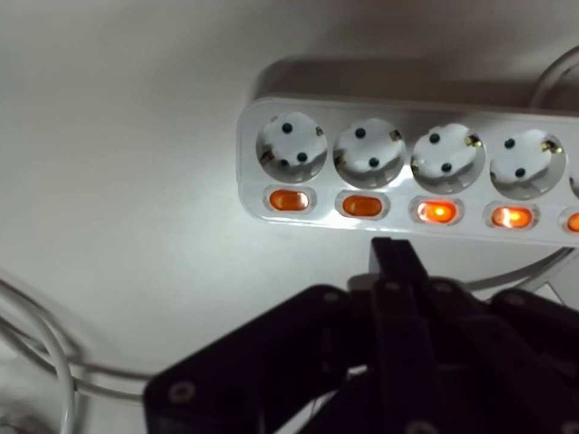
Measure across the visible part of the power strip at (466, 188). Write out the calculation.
Physical size ≈ 7.1 cm
Edge pixels: (463, 238), (472, 111)
Size in the image = √((472 − 463)² + (238 − 111)²) = 127 px
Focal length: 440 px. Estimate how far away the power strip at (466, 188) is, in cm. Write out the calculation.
Depth = focal length × physical size ÷ size in the image = 440 × 7.1 ÷ 127 = 24.6 cm
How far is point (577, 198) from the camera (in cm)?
24.5
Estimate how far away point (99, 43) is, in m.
0.261
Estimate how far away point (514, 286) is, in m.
0.306
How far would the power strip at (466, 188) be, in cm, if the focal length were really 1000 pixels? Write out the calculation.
Depth = focal length × physical size ÷ size in the image = 1000 × 7.1 ÷ 127 = 55.9 cm
